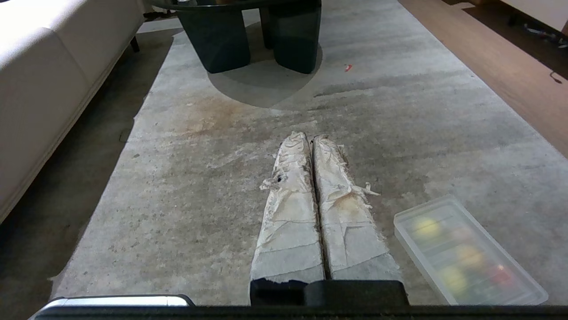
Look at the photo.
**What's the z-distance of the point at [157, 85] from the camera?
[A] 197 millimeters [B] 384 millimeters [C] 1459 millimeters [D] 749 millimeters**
C

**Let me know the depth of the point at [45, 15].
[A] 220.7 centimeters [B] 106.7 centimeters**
B

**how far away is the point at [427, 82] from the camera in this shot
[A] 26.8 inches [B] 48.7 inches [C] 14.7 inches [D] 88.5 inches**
B

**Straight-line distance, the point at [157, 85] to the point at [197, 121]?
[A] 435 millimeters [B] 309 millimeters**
A

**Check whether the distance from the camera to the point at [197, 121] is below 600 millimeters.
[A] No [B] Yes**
A

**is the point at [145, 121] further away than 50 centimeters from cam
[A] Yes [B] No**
A

